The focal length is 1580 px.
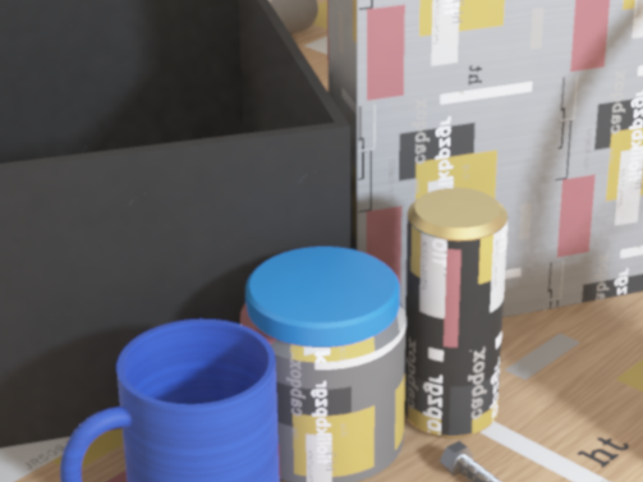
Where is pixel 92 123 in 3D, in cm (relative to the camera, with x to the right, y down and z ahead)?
(-15.5, -8.0, 107.3)

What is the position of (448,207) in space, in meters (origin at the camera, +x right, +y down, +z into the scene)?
(0.067, -0.017, 0.830)

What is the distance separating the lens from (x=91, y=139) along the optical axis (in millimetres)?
1079

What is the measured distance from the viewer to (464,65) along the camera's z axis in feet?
2.915

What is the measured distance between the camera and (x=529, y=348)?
95.4 centimetres

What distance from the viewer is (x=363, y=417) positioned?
81.7 centimetres

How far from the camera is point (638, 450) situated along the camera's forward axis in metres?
0.865

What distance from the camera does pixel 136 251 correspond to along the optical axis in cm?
83.7

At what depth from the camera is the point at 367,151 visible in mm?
896

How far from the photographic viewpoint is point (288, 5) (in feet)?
4.472

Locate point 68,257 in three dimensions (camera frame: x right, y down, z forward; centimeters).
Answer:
(-13.2, 0.9, 82.8)

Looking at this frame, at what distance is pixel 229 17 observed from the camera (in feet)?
3.481
